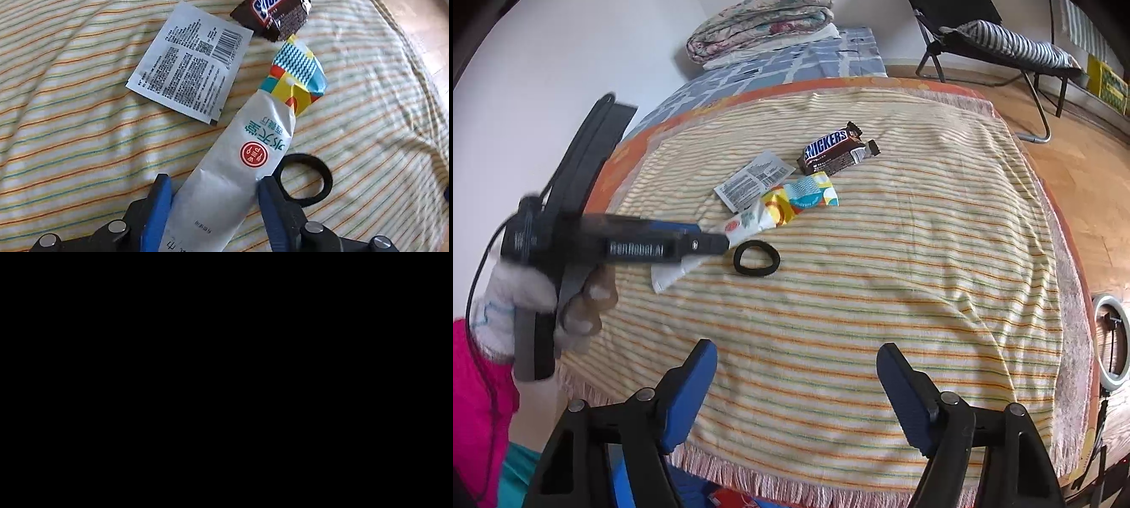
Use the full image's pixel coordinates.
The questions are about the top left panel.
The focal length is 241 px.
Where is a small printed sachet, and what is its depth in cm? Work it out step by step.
Position in the image: (190, 66)
Opposite edges: (150, 43), (234, 80)
Span in pixels = sqrt((234 - 150)**2 + (80 - 43)**2) = 92 px
Real span ~ 6.0 cm
Depth = focal length * real span / span in pixels = 241 * 6.0 / 92 = 15.7 cm
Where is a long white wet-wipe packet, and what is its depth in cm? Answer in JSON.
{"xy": [212, 206], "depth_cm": 11.4}
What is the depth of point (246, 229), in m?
0.124
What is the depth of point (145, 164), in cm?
12.6
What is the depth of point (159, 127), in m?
0.135
